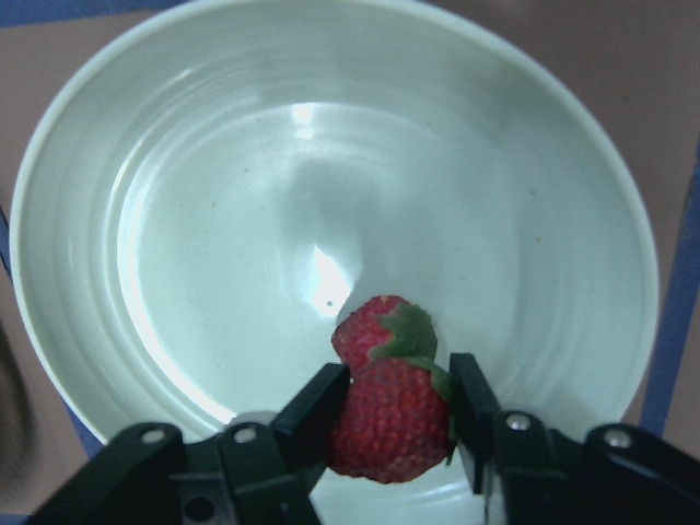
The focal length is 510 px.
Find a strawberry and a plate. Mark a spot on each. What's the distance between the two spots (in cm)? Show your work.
Strawberry: pixel (387, 327), depth ≈ 15.4 cm
Plate: pixel (254, 168), depth ≈ 15.8 cm
Difference across the image ≈ 6.3 cm
Depth difference = 15.8 - 15.4 = 0.4 cm
Straight-line distance = √(difference across the image² + depth difference²) = √(6.3² + 0.4²) = 6.3 cm
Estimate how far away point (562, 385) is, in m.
0.172
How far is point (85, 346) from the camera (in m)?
0.183
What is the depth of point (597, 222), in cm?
14.3
